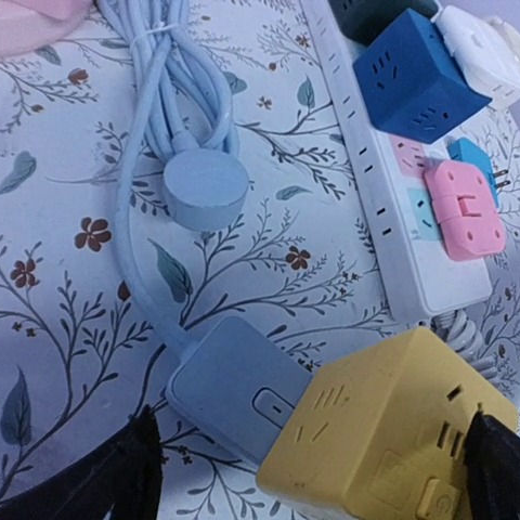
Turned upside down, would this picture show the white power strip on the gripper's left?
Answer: yes
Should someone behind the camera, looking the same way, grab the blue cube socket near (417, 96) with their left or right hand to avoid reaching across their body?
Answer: right
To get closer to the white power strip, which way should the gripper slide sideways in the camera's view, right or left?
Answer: right
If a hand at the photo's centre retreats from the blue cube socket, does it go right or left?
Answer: left
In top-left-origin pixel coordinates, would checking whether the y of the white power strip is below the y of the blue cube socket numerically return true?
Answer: no
